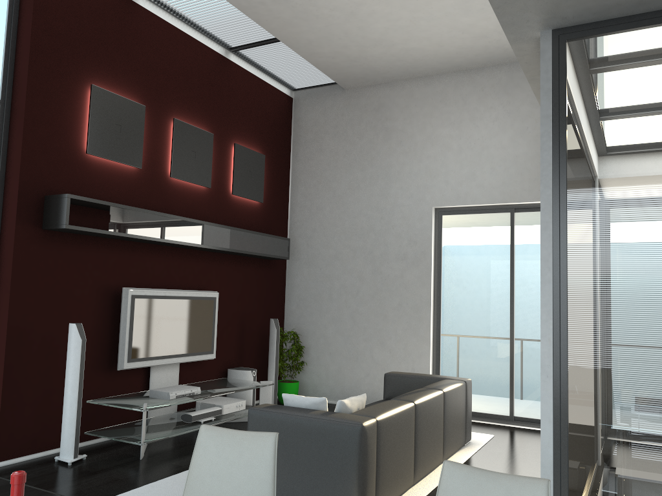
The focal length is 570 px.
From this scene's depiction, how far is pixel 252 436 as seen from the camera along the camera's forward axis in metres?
2.07

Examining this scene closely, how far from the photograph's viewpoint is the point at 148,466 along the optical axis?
480cm

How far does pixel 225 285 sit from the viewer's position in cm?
730

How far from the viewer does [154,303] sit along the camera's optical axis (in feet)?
19.5

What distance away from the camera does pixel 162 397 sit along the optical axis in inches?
218

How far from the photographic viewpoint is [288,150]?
864 cm

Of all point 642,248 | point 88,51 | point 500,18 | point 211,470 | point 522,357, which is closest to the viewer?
point 211,470

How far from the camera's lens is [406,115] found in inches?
310

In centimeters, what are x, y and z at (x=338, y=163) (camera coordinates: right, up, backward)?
(11, 122, -830)

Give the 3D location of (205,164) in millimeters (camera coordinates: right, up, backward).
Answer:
(-1514, 1008, -6901)

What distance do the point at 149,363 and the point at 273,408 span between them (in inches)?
92.6

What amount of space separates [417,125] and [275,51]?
2.12 meters

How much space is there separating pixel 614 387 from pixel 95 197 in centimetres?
483

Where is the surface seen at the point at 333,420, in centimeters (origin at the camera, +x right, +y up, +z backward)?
(2, -114, -377)

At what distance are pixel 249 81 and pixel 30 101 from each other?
336 cm

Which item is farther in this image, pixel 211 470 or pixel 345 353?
pixel 345 353

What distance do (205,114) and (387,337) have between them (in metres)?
3.71

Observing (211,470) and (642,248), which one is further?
(642,248)

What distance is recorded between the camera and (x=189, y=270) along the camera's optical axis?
671 cm

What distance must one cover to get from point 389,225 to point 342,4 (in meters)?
2.98

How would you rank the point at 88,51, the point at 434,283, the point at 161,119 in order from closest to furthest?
the point at 88,51, the point at 161,119, the point at 434,283

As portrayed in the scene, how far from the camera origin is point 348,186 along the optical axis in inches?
322
